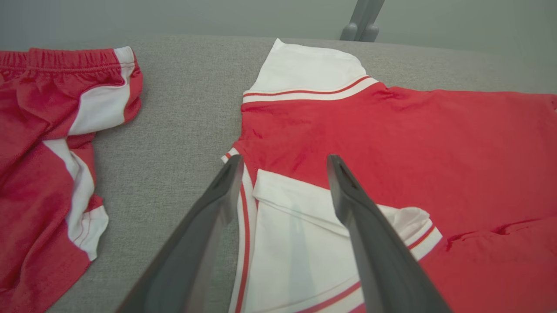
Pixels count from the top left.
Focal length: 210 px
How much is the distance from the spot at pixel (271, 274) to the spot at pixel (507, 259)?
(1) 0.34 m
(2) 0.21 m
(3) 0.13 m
(2)
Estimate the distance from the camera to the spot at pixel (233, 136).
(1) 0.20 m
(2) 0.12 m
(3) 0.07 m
(1)
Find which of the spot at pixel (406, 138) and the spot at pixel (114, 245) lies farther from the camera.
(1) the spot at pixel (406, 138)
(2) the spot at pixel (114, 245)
(1)
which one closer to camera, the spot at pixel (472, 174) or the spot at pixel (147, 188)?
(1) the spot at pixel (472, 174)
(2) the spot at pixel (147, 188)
(2)
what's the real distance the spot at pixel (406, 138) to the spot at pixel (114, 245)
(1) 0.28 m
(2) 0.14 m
(1)
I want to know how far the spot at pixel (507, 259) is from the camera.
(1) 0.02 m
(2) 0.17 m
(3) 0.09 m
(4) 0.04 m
(2)
